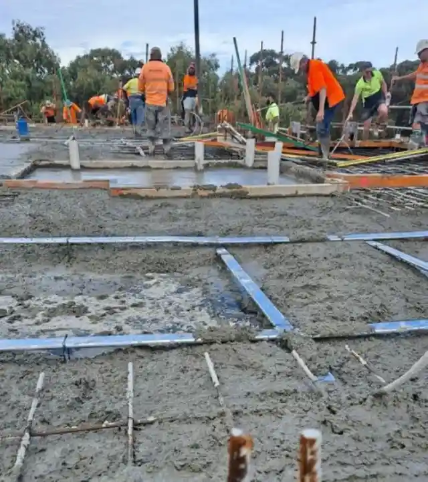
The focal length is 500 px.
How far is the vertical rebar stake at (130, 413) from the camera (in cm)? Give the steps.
Edge pixels: (130, 361), (130, 465)
Actual size ~ 36.8 cm
Size in the image = 465 - 361 = 104 px
Depth = focal length * actual size / size in the image = 500 * 36.8 / 104 = 176.9 cm
